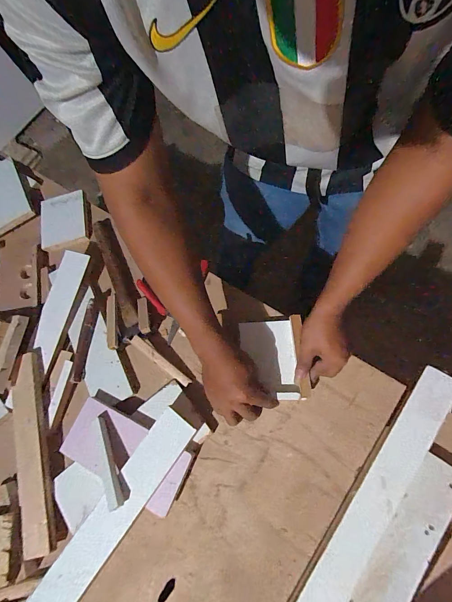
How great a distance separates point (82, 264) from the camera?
63.2 cm

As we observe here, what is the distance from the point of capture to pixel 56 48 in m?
0.244

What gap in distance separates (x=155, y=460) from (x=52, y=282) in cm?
42.4

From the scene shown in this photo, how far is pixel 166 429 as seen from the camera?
488 millimetres

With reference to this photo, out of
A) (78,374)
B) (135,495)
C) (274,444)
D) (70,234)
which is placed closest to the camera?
(135,495)

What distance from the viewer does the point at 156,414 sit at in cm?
50.2

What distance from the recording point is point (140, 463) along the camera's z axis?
0.475 meters

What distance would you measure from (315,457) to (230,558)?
0.205 meters

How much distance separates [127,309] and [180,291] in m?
0.219

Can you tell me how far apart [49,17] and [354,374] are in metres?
0.582

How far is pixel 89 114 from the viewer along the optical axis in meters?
0.287

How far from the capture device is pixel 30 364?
579 mm

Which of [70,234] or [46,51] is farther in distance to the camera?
[70,234]

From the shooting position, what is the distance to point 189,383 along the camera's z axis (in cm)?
55.3

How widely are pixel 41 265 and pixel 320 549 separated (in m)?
0.751

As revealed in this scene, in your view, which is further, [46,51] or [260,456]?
[260,456]

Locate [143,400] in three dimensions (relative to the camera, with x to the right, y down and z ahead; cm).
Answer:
(-15.7, 18.9, 56.4)

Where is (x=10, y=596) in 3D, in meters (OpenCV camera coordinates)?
(-0.346, 0.475, 0.477)

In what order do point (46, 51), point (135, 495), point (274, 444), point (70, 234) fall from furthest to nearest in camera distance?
point (70, 234) → point (274, 444) → point (135, 495) → point (46, 51)

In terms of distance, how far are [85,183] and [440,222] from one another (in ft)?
2.390

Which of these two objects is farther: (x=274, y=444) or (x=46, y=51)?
(x=274, y=444)

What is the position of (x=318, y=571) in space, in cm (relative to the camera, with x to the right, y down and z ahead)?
(12.7, 37.4, 41.0)

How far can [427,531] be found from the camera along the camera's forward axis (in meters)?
0.419
